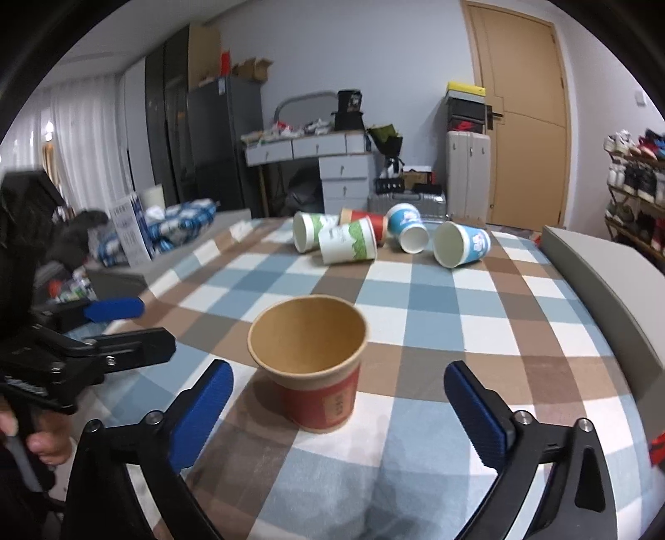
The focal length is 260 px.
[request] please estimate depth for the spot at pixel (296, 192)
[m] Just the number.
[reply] 1.92
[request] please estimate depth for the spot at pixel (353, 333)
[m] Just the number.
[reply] 0.16
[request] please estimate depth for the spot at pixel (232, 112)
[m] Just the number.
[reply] 1.54
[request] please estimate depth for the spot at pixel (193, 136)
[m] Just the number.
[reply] 1.68
